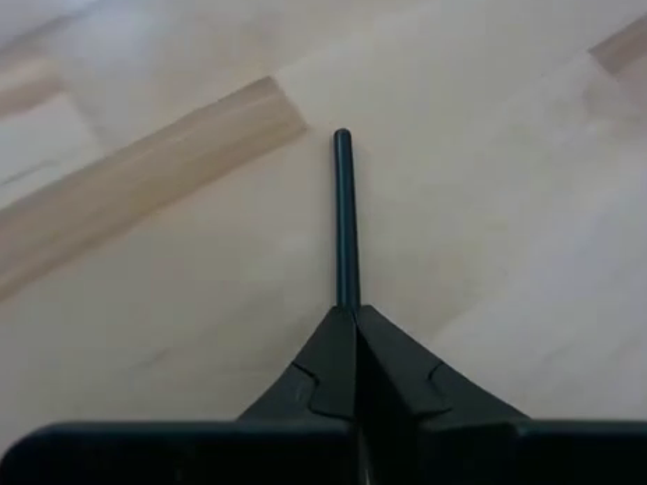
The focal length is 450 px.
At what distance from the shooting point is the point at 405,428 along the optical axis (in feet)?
0.211

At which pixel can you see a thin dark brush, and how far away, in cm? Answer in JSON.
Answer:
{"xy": [343, 219], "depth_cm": 11.0}

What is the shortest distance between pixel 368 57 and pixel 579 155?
0.208 feet

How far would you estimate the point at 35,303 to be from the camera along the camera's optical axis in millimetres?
100

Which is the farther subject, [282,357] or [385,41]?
[385,41]

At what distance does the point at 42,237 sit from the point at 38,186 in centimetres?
1.3

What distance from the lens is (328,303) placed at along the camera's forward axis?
0.351 ft

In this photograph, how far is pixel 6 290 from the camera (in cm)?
10.0

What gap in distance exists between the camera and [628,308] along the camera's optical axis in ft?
0.375

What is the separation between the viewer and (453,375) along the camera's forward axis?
0.071 meters

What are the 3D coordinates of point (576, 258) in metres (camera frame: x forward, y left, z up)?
(0.117, -0.065, -0.004)

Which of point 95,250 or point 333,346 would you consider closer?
point 333,346

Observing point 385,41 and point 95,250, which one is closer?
point 95,250

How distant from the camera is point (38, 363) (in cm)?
9.7

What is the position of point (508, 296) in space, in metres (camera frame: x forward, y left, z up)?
(0.112, -0.045, -0.013)

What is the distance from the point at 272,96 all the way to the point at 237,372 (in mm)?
71

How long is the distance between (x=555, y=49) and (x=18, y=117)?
148mm

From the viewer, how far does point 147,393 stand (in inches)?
3.85
